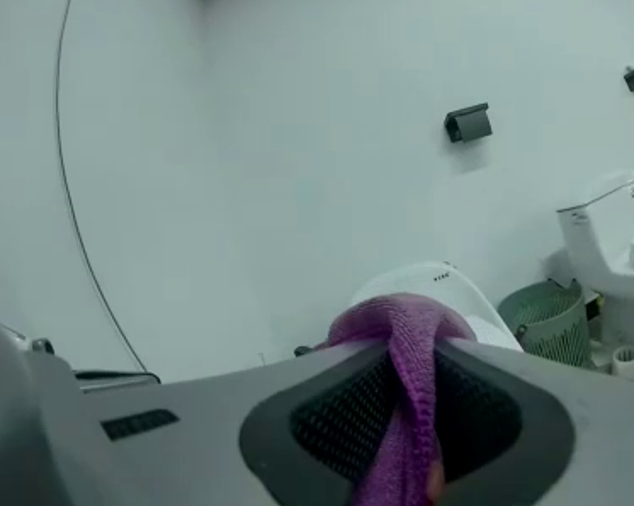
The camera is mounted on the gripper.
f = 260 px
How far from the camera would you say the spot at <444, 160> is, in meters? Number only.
0.911
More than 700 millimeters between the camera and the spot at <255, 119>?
Yes
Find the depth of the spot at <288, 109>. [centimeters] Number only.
111.5
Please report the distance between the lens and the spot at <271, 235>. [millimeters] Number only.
1201
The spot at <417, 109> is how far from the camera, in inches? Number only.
36.2
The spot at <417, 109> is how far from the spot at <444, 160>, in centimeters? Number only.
26.0
